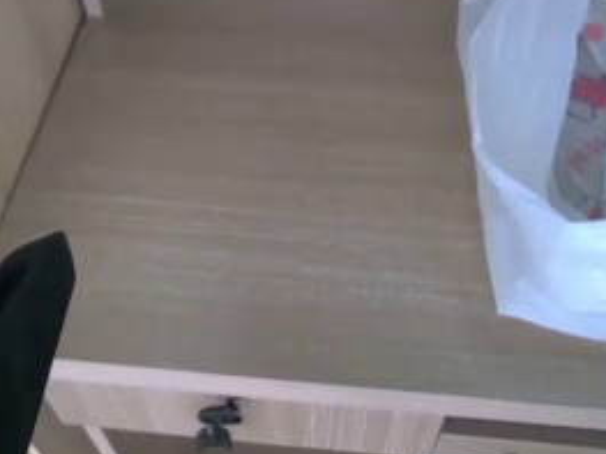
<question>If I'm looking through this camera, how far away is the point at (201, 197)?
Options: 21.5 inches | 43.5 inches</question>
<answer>21.5 inches</answer>
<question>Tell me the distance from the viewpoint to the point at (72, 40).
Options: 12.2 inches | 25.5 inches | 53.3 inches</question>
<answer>25.5 inches</answer>
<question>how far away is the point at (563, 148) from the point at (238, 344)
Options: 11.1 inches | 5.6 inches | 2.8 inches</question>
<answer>11.1 inches</answer>
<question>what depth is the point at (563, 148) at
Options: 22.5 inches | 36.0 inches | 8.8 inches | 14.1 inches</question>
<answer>22.5 inches</answer>
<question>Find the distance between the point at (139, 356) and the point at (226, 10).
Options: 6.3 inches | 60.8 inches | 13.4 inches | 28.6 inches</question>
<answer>13.4 inches</answer>
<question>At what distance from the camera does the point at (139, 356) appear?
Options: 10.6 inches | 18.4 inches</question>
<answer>18.4 inches</answer>
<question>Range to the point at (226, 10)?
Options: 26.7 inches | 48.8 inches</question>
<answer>26.7 inches</answer>
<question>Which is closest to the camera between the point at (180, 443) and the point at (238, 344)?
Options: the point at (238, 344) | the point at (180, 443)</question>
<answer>the point at (238, 344)</answer>
